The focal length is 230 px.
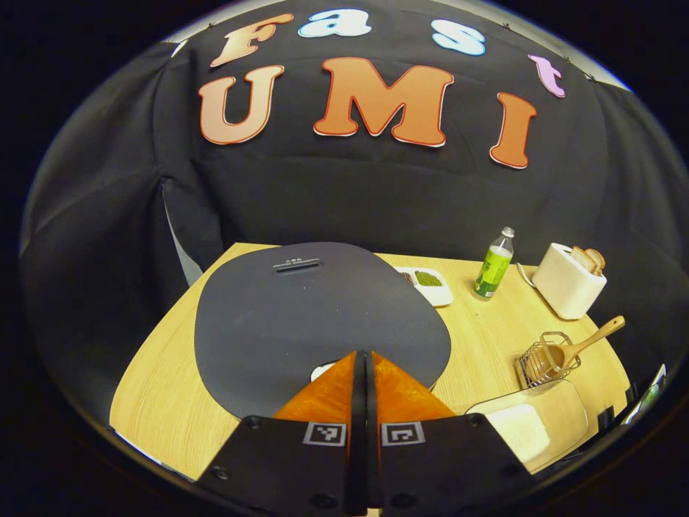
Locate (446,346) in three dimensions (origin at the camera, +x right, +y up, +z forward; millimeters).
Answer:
(86, -85, 169)

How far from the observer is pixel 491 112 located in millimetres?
389

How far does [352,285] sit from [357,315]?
45mm

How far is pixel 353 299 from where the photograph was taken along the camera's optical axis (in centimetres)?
22.4

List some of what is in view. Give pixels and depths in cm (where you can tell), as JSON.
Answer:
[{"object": "cooker", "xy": [324, 315], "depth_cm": 20.4}, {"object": "divided dish", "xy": [426, 284], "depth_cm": 52.5}, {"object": "tabletop", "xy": [164, 403]}, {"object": "wire holder", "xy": [541, 362]}, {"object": "button", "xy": [321, 370]}]

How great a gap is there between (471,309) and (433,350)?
0.367 metres

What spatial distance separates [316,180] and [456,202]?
395 millimetres

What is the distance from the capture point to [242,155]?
590 millimetres

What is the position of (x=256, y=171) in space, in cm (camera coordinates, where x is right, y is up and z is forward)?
(-27.2, 29.8, 62.0)

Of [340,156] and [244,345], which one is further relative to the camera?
[340,156]

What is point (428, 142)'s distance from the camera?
0.481m

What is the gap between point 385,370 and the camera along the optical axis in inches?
4.65

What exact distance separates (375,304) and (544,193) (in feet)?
2.284

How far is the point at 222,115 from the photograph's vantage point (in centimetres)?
50.7

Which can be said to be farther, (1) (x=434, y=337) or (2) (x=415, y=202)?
(2) (x=415, y=202)

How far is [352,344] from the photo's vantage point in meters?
0.177

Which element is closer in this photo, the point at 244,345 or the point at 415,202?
the point at 244,345

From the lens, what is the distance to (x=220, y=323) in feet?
0.608
